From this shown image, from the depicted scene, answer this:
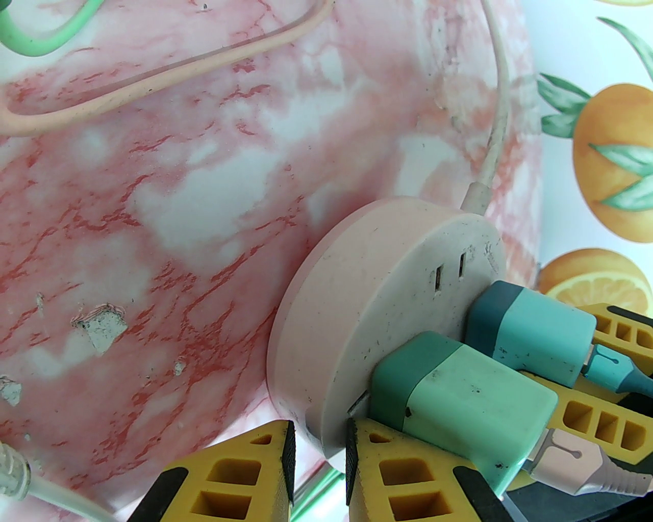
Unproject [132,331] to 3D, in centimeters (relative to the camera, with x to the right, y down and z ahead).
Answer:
(-4.2, 1.6, 6.9)

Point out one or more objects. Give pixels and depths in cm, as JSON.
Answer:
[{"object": "pink socket", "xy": [366, 305], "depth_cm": 7.7}]

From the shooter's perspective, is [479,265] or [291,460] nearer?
[291,460]

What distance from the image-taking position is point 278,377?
9.0 cm

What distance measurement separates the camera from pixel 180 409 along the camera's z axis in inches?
3.20

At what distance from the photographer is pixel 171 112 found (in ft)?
0.216

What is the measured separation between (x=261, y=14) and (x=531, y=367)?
0.131 m

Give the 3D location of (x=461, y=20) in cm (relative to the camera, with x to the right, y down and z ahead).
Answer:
(9.1, -15.3, 15.9)

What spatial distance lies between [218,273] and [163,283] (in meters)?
0.015

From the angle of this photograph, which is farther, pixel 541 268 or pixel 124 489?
pixel 541 268

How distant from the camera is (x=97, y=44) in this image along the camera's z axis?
0.158 ft

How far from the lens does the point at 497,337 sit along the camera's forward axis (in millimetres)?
97

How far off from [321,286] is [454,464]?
5.5 centimetres

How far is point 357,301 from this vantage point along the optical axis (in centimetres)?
7.8

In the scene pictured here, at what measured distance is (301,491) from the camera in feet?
0.415

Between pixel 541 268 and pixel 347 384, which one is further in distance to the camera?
pixel 541 268

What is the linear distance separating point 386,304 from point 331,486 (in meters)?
0.122

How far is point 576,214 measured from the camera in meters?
0.456
